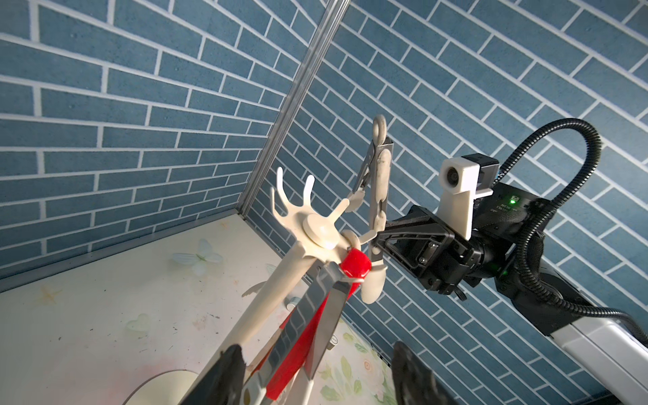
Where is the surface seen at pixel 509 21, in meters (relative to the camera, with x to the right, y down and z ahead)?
(0.374, -0.355, 0.440)

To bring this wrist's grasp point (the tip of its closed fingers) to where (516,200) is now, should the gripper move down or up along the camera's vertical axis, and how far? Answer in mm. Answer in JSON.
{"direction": "up", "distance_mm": 69}

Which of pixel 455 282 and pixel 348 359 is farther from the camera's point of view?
pixel 348 359

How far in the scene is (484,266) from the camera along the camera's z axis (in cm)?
29.3

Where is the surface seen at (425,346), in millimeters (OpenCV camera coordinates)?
(324, 362, 676)

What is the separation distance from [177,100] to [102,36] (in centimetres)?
12.4

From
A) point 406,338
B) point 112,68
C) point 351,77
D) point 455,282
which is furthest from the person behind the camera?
point 406,338

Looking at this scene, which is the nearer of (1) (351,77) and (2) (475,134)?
(2) (475,134)

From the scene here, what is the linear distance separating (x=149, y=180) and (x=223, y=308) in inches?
11.65

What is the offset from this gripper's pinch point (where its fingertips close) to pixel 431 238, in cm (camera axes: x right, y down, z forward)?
(12.8, -2.8, 15.7)

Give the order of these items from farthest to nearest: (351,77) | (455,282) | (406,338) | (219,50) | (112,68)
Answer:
(406,338) → (351,77) → (219,50) → (112,68) → (455,282)

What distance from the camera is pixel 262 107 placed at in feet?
1.931

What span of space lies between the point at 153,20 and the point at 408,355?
444 millimetres

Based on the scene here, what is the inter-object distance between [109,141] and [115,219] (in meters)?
0.173

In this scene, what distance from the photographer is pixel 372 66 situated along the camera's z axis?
1.832ft

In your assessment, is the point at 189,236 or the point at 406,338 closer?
the point at 189,236

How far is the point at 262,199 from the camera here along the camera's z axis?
0.785m

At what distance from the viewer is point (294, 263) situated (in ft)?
0.528

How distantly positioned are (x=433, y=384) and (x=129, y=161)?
1.690 ft

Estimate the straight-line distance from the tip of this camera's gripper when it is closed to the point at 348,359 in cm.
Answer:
59.6

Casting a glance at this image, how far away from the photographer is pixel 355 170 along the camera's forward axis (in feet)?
2.087

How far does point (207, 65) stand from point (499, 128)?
59.5 centimetres

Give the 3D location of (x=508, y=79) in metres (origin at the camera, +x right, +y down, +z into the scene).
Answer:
(0.389, -0.262, 0.460)

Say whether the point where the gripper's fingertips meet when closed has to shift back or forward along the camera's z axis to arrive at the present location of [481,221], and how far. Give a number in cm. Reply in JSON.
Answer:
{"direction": "forward", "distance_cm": 19.2}

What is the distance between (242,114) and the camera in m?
0.547

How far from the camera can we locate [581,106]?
42.7cm

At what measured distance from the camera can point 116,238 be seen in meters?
0.490
